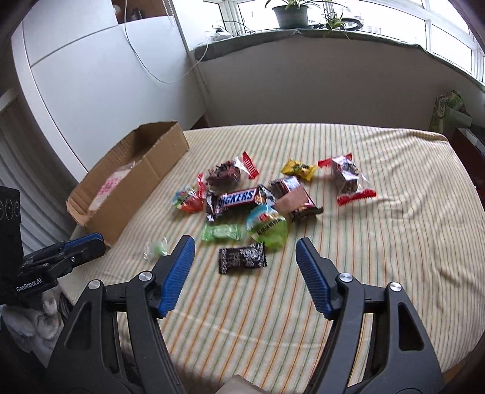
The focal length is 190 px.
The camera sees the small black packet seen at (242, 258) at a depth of 17.9 cm.
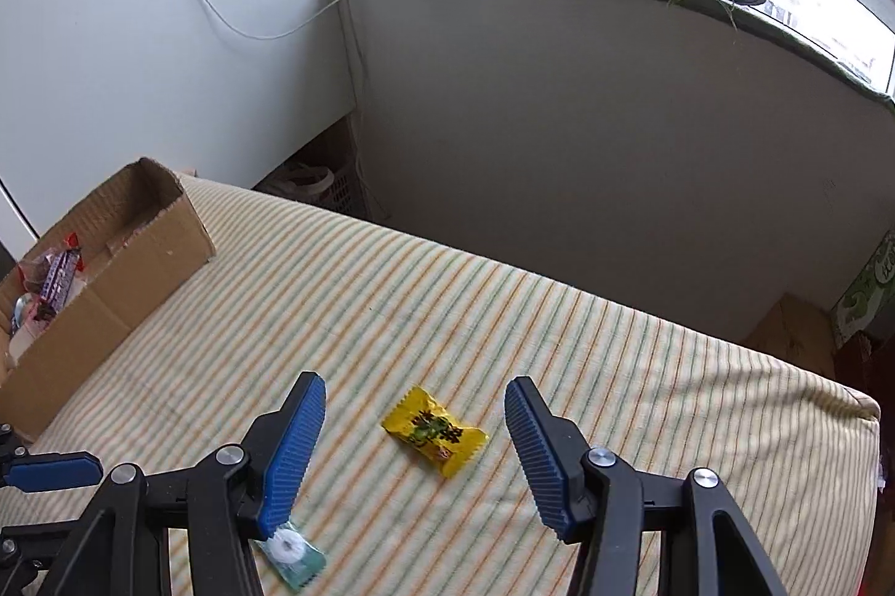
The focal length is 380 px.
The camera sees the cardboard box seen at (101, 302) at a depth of 21.0 cm.
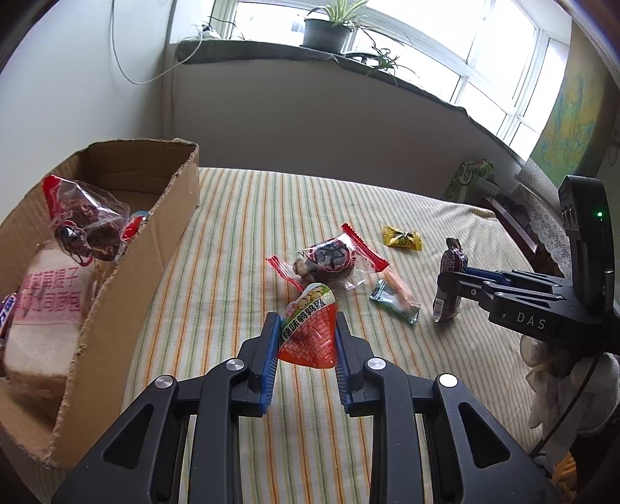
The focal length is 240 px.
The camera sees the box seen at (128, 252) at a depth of 9.7 cm.
